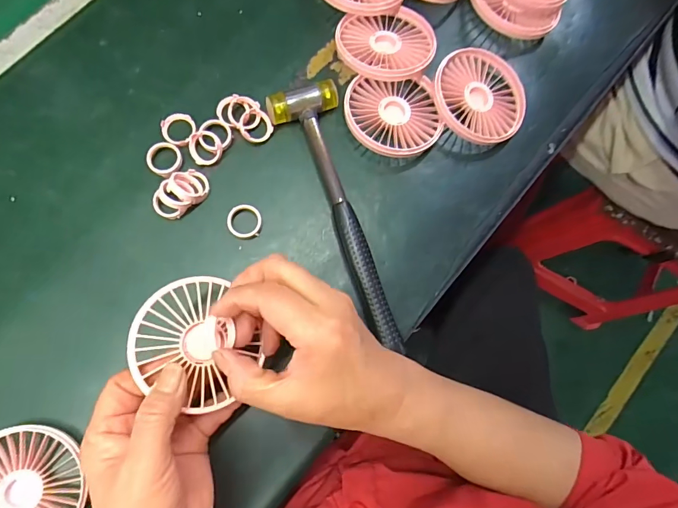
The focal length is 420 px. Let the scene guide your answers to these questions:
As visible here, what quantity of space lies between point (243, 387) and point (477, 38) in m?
0.381

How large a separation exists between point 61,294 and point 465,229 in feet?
1.113

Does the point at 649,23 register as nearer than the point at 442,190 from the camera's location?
No

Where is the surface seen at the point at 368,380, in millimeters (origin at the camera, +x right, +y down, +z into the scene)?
(17, 73, 247)

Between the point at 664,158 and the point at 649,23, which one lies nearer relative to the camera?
the point at 649,23

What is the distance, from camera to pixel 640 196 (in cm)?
64.1

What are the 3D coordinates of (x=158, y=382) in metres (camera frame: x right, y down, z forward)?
(-0.109, 0.077, 0.256)

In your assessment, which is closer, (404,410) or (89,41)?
(404,410)

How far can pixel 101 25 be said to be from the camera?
0.382 m

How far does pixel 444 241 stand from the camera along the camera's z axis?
1.208 ft

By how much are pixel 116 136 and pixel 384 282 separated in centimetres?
26.3

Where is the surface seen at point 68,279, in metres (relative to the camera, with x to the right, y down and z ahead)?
(-0.218, 0.021, 0.342)

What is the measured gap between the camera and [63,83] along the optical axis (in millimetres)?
371

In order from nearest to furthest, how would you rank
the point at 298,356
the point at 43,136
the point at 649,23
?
the point at 298,356, the point at 43,136, the point at 649,23

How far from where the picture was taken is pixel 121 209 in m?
0.357

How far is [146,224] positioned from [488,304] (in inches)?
18.08

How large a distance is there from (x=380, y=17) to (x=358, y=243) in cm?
22.1

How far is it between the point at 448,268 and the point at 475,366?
29.2 centimetres

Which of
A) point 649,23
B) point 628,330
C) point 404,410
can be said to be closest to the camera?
point 404,410

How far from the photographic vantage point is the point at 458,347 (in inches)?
23.84

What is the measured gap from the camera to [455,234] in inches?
14.58

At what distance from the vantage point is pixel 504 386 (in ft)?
1.923

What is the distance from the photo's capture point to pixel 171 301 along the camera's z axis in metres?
0.275
